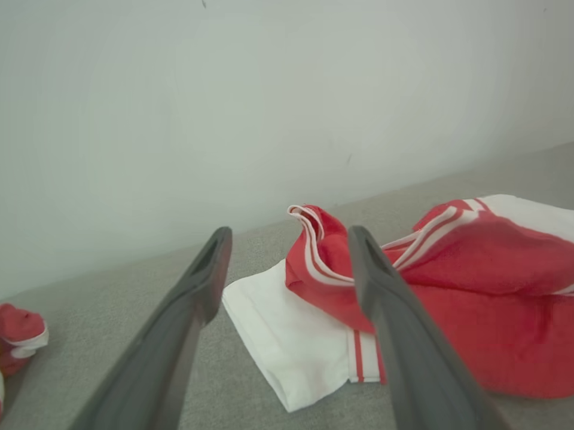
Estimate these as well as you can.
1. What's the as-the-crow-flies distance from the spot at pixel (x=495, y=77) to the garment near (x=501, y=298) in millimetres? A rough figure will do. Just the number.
505
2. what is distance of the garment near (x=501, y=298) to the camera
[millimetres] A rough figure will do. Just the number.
172
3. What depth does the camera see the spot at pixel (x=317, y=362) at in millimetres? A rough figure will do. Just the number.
198
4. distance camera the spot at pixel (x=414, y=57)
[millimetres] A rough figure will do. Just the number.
452
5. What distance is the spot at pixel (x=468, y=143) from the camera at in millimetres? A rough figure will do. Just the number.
556
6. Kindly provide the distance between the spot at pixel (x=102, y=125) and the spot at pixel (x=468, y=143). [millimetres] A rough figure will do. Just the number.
618
